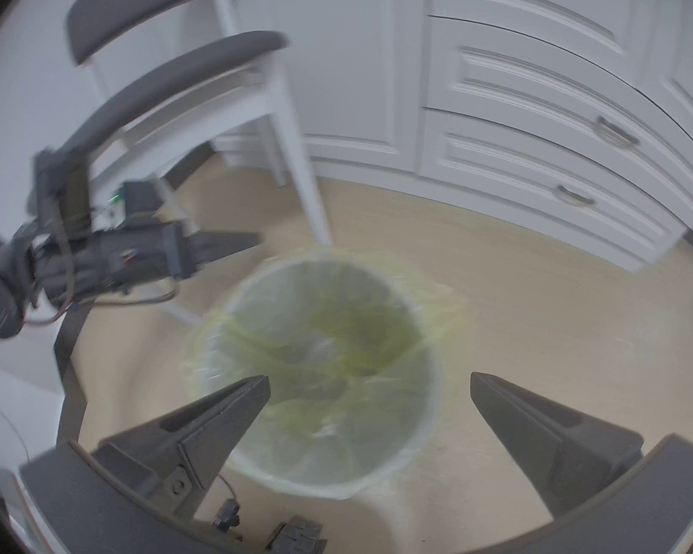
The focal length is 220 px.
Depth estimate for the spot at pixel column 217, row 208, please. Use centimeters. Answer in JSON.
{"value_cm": 69.4}
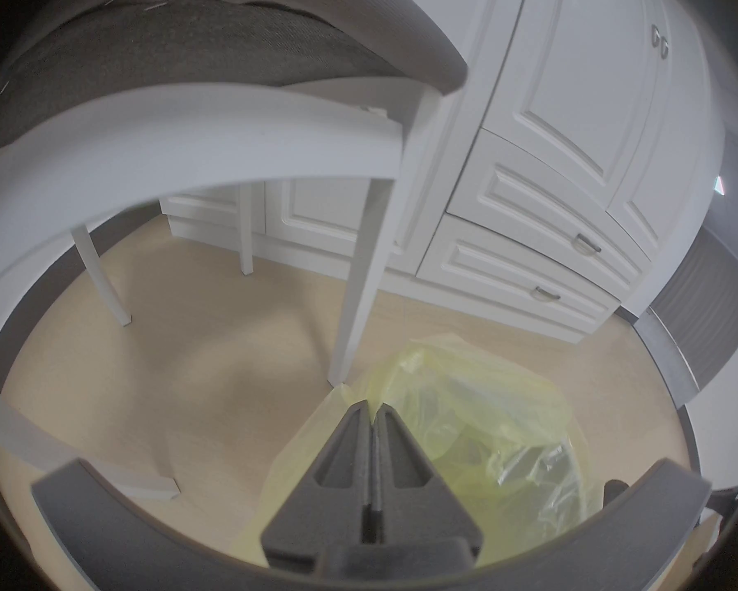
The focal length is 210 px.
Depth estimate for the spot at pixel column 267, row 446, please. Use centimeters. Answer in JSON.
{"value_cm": 26.2}
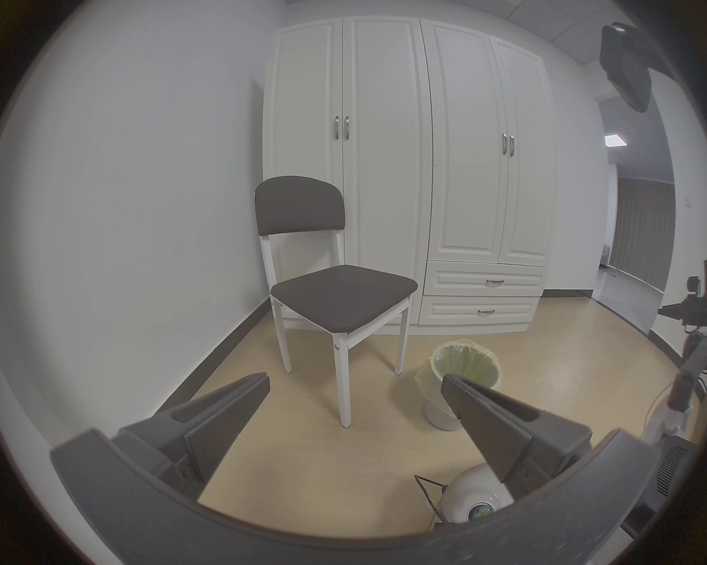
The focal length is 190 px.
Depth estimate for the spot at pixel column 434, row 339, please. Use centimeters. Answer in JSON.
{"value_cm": 100.6}
